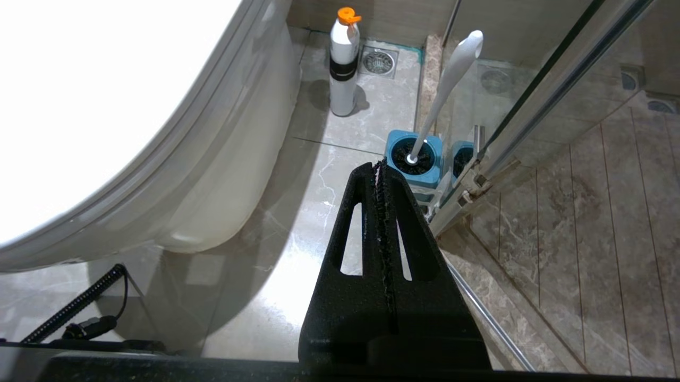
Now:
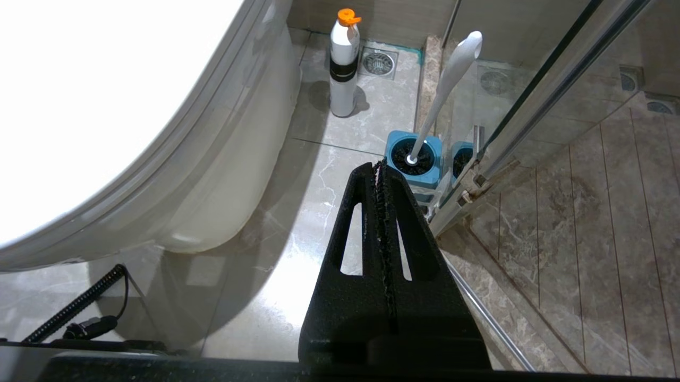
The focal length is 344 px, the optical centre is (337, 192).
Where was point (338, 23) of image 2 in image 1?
[338, 22]
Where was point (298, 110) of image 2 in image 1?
[298, 109]
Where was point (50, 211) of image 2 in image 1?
[48, 211]
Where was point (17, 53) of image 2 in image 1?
[15, 52]
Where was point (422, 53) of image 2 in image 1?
[422, 52]
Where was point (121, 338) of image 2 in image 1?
[120, 338]
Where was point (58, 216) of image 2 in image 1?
[56, 216]
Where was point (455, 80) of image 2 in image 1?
[456, 79]
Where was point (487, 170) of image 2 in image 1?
[488, 169]
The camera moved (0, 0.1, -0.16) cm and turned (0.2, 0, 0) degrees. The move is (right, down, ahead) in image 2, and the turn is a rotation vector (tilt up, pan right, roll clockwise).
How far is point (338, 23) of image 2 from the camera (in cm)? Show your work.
In image 1: (338, 22)
Lens distortion: small
Without the rotation = (338, 22) rotated by (-0.2, 0, 0) degrees = (338, 23)
Shift in x = 338 − 338 = 0 px, too small to triangulate
Depth by eye ≈ 61.2 cm
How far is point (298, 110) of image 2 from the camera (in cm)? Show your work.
In image 1: (298, 109)
Lens distortion: small
Without the rotation = (298, 109) rotated by (-0.2, 0, 0) degrees = (298, 110)
Shift in x = 298 − 298 = 0 px, too small to triangulate
Depth by eye ≈ 81.4 cm
